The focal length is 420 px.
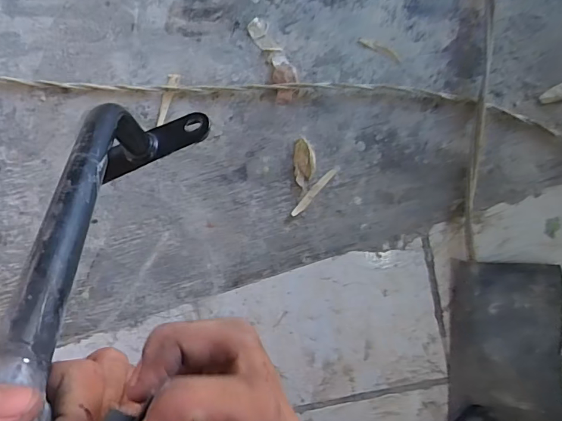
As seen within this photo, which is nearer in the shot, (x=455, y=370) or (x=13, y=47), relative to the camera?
(x=13, y=47)

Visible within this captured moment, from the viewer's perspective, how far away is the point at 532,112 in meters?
0.578

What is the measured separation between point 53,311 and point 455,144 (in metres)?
0.514

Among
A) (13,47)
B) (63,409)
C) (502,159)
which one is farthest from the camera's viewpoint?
(502,159)

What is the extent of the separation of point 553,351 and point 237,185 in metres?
0.458

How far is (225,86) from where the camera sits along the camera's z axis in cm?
52.5

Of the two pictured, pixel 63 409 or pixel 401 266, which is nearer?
pixel 63 409

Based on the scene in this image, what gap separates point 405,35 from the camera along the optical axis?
0.556 metres

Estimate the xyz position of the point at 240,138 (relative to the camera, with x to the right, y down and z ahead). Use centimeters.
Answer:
(-5.3, -9.1, 53.0)

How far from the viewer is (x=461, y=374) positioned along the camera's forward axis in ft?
1.897

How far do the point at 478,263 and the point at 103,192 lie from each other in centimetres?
48.0

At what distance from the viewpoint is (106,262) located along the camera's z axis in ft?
1.650

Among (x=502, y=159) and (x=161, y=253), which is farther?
(x=502, y=159)

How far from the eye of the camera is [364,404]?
0.569 meters

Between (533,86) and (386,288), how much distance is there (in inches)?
12.24

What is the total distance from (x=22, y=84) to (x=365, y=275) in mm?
494

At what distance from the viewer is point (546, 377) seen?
59.0cm

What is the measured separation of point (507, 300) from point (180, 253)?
420 millimetres

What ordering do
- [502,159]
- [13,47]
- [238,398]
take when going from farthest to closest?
[502,159], [13,47], [238,398]

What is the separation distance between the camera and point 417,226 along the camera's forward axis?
0.559 metres

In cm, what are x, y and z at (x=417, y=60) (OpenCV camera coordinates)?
(16.6, -18.7, 55.7)

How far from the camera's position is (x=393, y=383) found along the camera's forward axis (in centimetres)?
57.1

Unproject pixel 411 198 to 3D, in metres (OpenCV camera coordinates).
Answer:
(0.161, -0.015, 0.560)
